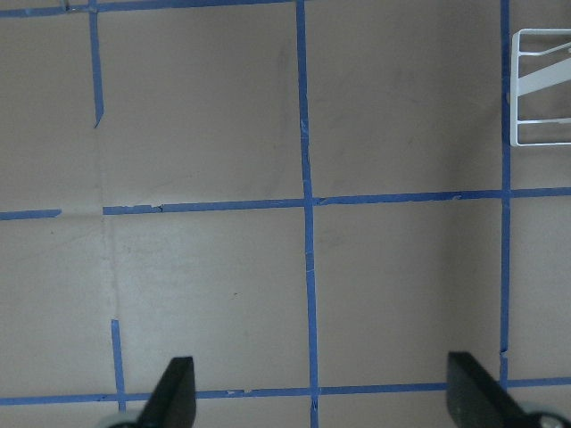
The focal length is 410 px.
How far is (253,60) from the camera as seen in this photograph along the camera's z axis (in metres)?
0.48

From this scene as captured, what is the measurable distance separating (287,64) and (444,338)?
38.1cm

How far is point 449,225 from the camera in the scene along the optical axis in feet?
1.63

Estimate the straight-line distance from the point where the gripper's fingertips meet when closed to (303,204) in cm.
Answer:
34.4

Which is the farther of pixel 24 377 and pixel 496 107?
pixel 24 377

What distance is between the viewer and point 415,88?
48.2 cm

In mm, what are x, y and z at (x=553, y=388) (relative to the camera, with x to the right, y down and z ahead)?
(333, 216, 513)

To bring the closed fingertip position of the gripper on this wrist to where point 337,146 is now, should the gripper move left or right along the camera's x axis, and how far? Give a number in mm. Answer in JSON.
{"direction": "right", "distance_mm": 48}

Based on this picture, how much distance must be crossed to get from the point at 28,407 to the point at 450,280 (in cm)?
55.2

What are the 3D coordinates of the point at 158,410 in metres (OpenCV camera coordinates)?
(-0.035, 0.053, 0.112)

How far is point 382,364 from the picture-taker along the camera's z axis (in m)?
0.51

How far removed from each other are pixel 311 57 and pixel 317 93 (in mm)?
41

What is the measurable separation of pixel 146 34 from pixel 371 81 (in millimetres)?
267

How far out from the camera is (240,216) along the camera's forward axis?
49.9cm

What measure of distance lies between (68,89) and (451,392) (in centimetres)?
51.3

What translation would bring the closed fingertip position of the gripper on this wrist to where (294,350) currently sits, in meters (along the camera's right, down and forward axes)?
(-0.002, 0.110, 0.352)

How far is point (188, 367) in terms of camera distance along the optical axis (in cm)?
13.9

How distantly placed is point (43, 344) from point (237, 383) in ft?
0.81

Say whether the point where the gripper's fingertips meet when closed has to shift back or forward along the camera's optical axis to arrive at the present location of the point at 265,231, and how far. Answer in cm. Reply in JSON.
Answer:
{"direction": "forward", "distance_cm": 34.0}

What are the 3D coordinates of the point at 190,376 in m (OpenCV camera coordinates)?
(-0.033, 0.055, 0.141)

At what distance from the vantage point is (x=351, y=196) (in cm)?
49.5

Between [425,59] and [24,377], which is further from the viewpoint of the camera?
[24,377]

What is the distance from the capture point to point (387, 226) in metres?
0.50

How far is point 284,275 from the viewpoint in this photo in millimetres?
505
